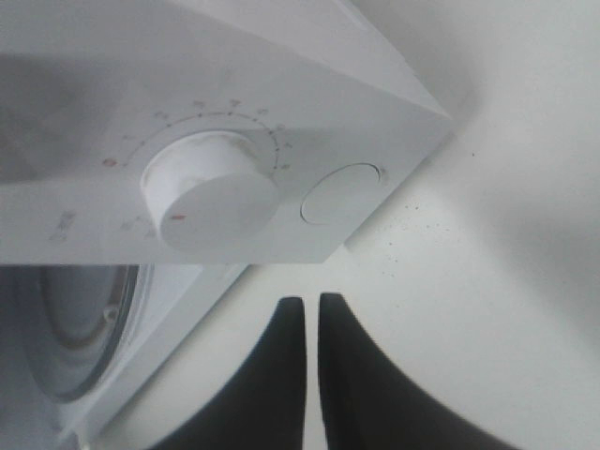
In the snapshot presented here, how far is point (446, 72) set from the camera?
0.21 meters

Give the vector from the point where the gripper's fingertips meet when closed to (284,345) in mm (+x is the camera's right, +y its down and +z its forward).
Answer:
(-3, -5, -30)

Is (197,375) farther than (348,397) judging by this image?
Yes

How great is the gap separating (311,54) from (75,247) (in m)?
0.09

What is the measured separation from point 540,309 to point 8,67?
174 mm

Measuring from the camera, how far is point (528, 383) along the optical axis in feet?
0.55

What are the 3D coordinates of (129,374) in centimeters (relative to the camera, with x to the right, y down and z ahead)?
(-11.8, 11.5, 32.7)

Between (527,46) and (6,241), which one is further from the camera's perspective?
(527,46)

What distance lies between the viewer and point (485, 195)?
0.19 m

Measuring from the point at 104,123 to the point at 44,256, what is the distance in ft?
0.18

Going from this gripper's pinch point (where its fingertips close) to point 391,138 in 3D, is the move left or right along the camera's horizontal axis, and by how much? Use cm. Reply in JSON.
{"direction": "right", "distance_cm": 3.2}

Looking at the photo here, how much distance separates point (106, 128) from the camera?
114 mm

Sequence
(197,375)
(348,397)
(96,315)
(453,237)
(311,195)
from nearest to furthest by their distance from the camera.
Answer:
1. (348,397)
2. (311,195)
3. (453,237)
4. (197,375)
5. (96,315)

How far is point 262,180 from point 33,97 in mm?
57

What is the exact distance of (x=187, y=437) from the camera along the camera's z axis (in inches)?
2.38

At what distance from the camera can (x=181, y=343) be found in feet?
1.03

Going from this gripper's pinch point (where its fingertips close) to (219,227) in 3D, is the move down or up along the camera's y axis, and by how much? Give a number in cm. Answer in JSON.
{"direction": "up", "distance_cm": 2.6}

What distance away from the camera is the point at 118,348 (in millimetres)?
321

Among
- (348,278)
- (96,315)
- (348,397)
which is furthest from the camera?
(96,315)

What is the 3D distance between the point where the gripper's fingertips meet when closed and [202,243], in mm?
42

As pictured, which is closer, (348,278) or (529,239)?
(529,239)

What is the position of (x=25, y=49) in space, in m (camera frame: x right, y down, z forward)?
(-0.054, -0.031, 0.093)

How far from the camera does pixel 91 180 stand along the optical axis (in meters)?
0.12

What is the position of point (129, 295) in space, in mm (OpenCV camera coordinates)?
(-113, 58, 313)

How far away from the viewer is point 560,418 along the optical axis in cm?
16.0

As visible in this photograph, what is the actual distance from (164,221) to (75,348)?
0.31 meters

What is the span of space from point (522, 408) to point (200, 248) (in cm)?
12.7
